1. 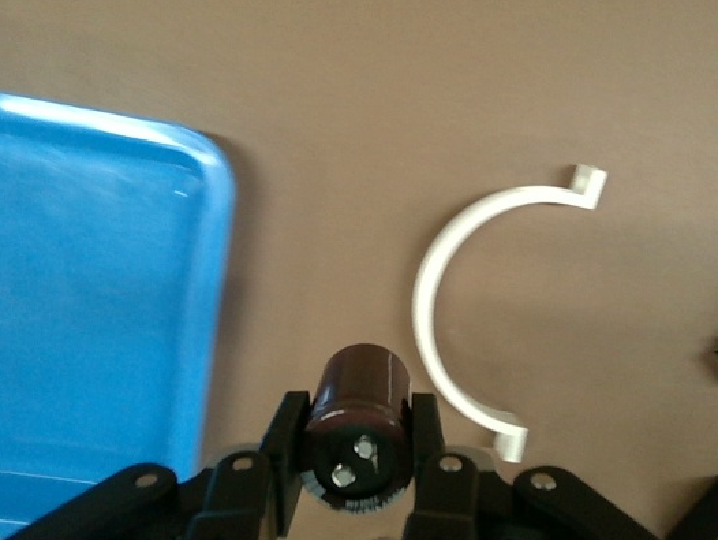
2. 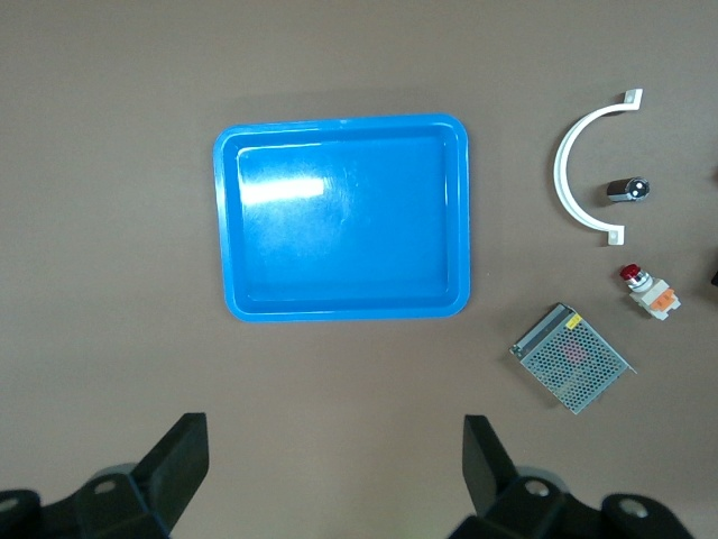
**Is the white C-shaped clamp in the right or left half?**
Right.

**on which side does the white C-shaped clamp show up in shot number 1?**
Right.

